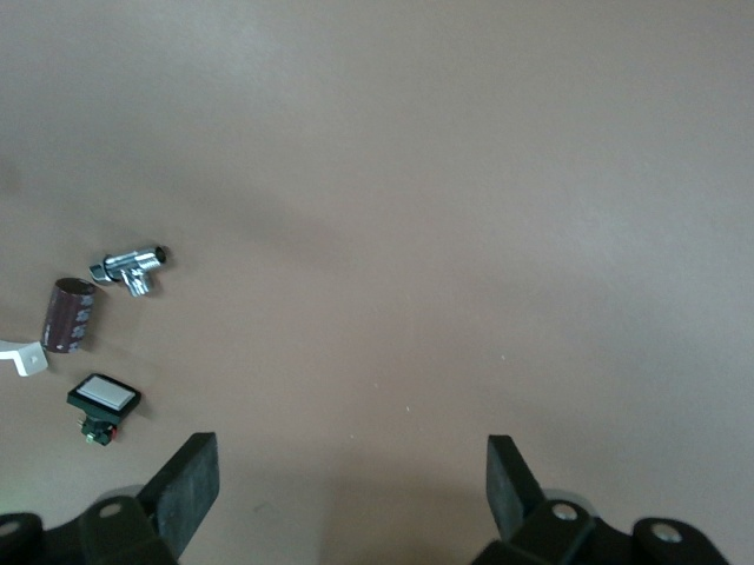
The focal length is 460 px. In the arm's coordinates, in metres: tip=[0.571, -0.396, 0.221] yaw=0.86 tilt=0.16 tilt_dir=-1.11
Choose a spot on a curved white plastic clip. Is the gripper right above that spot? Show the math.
Curved white plastic clip: pixel (30, 359)
Going straight down, the gripper lands at: (384, 298)
Offset right in the picture ≈ -0.320 m
Offset up in the picture ≈ -0.051 m
Picture right, in the arm's axes = (cos(yaw), sin(yaw)) = (cos(0.86), sin(0.86)) = (0.652, 0.758)
Picture up, in the arm's axes = (-sin(yaw), cos(yaw)) = (-0.758, 0.652)
Move = offset right · picture right + offset up · picture up = -0.320 · (0.652, 0.758) + (-0.051) · (-0.758, 0.652) = (-0.170, -0.276) m
New position = tip + move = (0.571, -0.396) + (-0.170, -0.276) = (0.401, -0.672) m
Distance to move = √((-0.170)² + (-0.276)²) = 0.324 m
Lined up (within 0.02 m)? 0.324 ≥ 0.02, so no
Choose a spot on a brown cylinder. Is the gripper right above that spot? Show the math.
Brown cylinder: pixel (68, 311)
Going straight down, the gripper lands at: (384, 298)
Offset right in the picture ≈ -0.267 m
Offset up in the picture ≈ -0.004 m
Picture right, in the arm's axes = (cos(yaw), sin(yaw)) = (cos(0.86), sin(0.86)) = (0.652, 0.758)
Picture up, in the arm's axes = (-sin(yaw), cos(yaw)) = (-0.758, 0.652)
Move = offset right · picture right + offset up · picture up = -0.267 · (0.652, 0.758) + (-0.004) · (-0.758, 0.652) = (-0.171, -0.205) m
New position = tip + move = (0.571, -0.396) + (-0.171, -0.205) = (0.400, -0.601) m
Distance to move = √((-0.171)² + (-0.205)²) = 0.267 m
Lined up (within 0.02 m)? 0.267 ≥ 0.02, so no
